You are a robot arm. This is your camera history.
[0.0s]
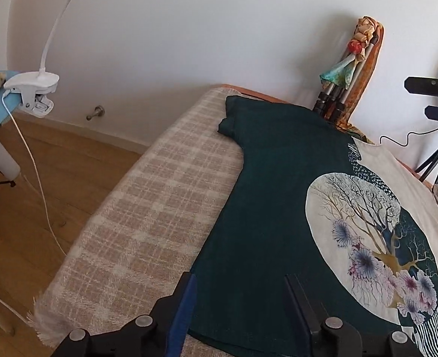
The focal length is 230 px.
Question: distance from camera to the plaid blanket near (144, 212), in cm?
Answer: About 22.8 cm.

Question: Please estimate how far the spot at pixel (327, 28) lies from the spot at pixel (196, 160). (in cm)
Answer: About 51.0 cm.

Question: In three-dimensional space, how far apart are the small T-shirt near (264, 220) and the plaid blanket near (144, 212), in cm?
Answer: About 12.8 cm.

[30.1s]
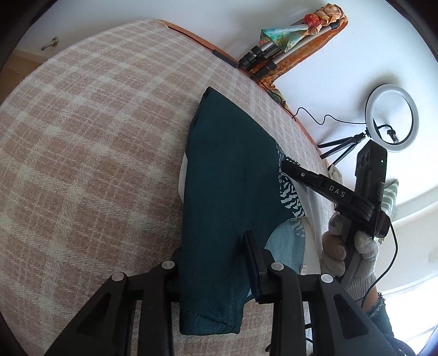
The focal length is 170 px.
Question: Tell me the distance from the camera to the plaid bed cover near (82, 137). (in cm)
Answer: About 9.2 cm.

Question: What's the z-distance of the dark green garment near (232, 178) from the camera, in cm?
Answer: About 15.0 cm.

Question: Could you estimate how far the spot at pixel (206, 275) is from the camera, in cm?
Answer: About 9.5 cm.

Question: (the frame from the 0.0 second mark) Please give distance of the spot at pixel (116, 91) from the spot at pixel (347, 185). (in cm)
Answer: About 77.9 cm.

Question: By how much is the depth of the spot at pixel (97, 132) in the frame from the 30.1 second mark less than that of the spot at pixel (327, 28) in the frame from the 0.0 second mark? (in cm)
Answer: 36.8 cm.

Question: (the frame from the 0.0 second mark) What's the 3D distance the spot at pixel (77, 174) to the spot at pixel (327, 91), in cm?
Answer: About 82.5 cm.

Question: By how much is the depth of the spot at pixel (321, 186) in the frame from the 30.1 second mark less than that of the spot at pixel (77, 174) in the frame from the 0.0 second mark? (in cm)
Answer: 54.8 cm.

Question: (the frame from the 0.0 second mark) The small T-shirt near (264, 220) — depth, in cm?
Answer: About 24.5 cm.

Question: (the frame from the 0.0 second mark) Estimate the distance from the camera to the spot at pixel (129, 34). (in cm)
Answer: About 60.3 cm.

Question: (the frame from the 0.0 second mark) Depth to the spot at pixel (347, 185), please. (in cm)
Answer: About 34.3 cm.

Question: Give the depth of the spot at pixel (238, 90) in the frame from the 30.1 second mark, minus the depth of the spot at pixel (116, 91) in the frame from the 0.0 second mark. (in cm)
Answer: -47.9 cm.

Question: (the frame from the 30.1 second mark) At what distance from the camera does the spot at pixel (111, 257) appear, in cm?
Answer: About 8.3 cm.

